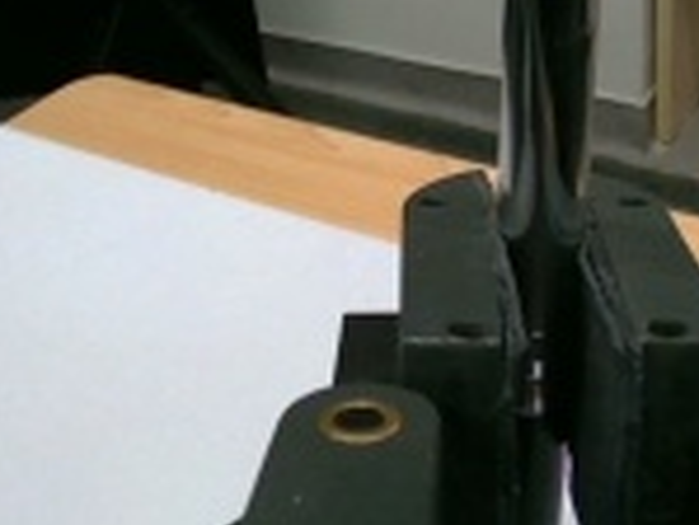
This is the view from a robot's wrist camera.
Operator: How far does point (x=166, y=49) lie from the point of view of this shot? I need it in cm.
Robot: 163.3 centimeters
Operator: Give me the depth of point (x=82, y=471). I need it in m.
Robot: 0.375 meters
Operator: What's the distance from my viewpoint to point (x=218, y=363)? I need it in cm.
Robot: 40.7 centimeters
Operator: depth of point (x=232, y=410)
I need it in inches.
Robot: 15.2 inches
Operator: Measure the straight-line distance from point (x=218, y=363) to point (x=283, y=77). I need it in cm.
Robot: 154.0 centimeters
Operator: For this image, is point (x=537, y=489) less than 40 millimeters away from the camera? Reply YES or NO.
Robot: NO
